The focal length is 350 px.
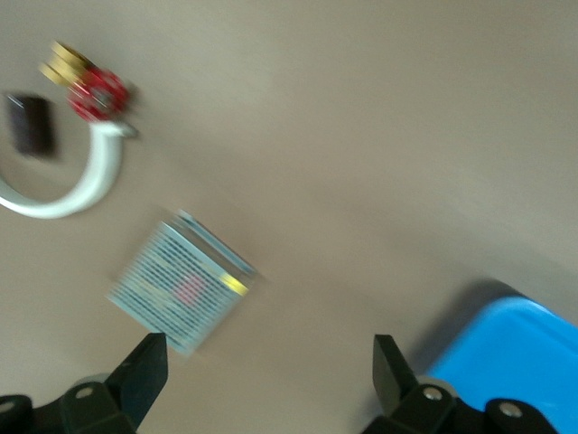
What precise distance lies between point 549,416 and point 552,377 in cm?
5.0

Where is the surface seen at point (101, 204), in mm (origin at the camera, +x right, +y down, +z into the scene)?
(-209, -18, 383)

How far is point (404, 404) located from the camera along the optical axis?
3.94 inches

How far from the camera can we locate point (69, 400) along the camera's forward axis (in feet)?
0.329

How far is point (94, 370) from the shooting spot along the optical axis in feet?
1.423

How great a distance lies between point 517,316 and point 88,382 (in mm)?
401

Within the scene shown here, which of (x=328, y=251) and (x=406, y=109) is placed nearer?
(x=406, y=109)

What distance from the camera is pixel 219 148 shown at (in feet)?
1.173

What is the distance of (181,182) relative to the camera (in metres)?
0.369

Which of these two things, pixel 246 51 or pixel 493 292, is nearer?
pixel 246 51

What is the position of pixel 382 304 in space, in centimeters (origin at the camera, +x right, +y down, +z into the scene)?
(9.9, 9.1, 38.2)

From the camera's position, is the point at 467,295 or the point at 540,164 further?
the point at 467,295

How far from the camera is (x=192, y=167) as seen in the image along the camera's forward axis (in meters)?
0.364

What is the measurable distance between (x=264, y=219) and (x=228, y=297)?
87 millimetres

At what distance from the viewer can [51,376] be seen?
441 millimetres

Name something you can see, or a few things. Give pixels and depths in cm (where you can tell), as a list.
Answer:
- dark block [29,125]: 34.8 cm
- grey mesh box [181,285]
- red valve [97,89]: 31.7 cm

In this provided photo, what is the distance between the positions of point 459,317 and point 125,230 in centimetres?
38.0

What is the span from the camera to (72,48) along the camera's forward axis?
0.347 m
